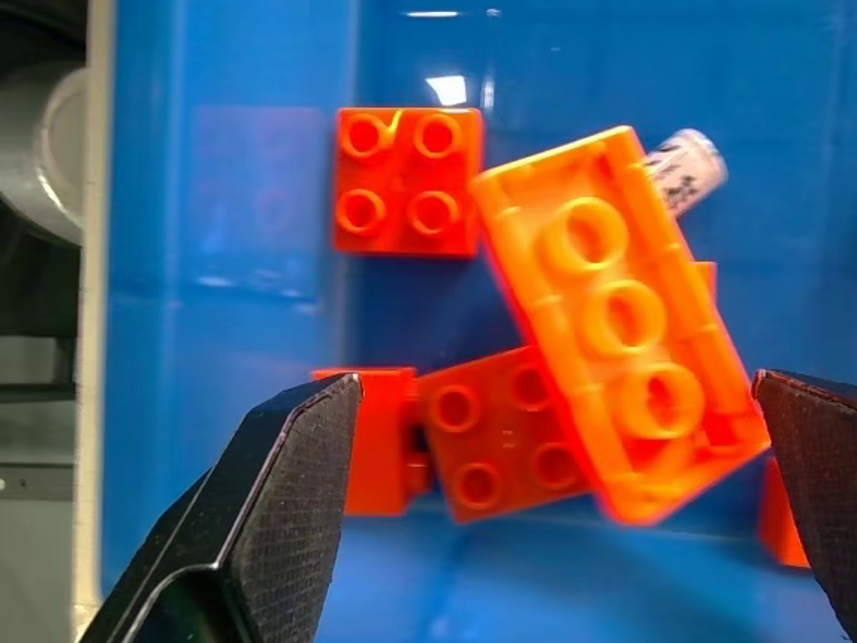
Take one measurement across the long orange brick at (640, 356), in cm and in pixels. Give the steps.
Actual span ≈ 6.7 cm
Opposite edges: (549, 151), (701, 493)
Span in pixels = √((701 − 549)² + (493 − 151)²) = 374 px
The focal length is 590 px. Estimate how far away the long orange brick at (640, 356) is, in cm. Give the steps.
Depth = focal length × actual span ÷ span in pixels = 590 × 6.7 ÷ 374 = 10.6 cm
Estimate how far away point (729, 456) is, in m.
0.105
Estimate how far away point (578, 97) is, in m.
0.149
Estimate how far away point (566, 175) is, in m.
0.111
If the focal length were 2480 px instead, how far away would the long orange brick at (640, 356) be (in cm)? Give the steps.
Depth = focal length × actual span ÷ span in pixels = 2480 × 6.7 ÷ 374 = 44.4 cm
